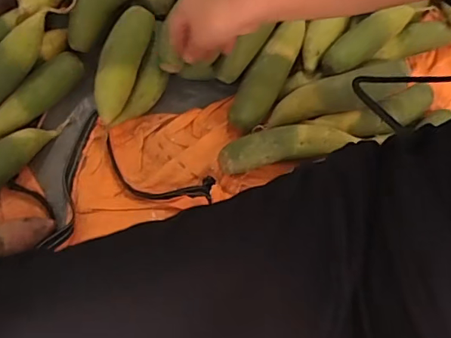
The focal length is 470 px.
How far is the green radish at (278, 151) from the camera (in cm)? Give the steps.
Edge pixels: (218, 164), (355, 137)
True size ≈ 21.5 cm
Size in the image = √((355 − 218)² + (164 − 137)²) = 140 px
Depth = focal length × true size ÷ size in the image = 470 × 21.5 ÷ 140 = 72.2 cm
